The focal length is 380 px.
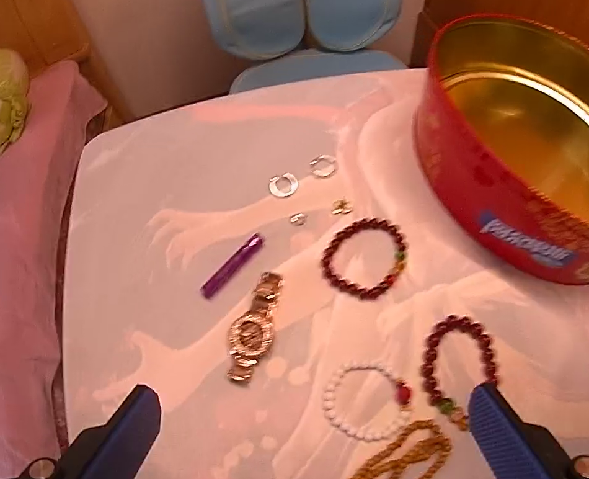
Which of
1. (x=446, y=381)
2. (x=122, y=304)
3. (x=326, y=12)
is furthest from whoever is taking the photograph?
(x=326, y=12)

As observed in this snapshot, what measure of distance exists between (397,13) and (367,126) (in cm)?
61.6

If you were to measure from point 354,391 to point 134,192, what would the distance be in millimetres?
254

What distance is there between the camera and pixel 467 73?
34.8cm

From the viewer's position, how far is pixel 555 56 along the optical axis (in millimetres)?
316

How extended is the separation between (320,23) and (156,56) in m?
0.611

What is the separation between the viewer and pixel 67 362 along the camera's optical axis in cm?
26.0

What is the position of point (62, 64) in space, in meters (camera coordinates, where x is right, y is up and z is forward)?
(-0.644, 0.505, 0.836)

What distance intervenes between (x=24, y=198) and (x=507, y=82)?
845mm

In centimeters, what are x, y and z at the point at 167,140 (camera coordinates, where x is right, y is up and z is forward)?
(-12.5, 9.9, 35.2)

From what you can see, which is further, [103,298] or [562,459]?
[103,298]

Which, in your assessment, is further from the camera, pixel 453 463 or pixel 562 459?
pixel 453 463

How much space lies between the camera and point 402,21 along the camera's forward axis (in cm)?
115.9

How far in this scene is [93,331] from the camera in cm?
27.0

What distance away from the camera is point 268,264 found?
0.284 meters

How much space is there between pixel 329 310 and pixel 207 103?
248 mm

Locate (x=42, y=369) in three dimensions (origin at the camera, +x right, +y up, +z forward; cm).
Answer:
(-43.5, -20.6, 51.6)

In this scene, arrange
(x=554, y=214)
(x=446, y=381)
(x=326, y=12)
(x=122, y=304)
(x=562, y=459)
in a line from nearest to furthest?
(x=562, y=459), (x=554, y=214), (x=446, y=381), (x=122, y=304), (x=326, y=12)

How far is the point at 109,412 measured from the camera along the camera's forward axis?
9.43 inches

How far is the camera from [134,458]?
0.276ft

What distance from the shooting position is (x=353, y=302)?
26.4 centimetres

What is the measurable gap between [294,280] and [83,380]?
0.613ft

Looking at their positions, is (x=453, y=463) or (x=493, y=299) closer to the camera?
(x=453, y=463)
